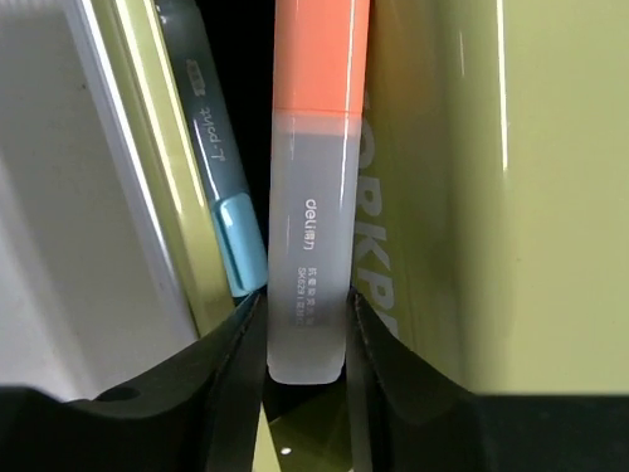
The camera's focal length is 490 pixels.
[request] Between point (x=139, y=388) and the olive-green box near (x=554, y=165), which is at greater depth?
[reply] the olive-green box near (x=554, y=165)
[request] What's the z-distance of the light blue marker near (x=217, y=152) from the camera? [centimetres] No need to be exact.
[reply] 19 cm
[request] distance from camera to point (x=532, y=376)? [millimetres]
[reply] 155 mm
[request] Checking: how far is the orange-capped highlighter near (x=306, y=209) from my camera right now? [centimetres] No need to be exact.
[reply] 13 cm
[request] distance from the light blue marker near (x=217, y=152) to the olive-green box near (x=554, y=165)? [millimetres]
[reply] 118 mm
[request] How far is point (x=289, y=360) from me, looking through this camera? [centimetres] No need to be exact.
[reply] 14 cm
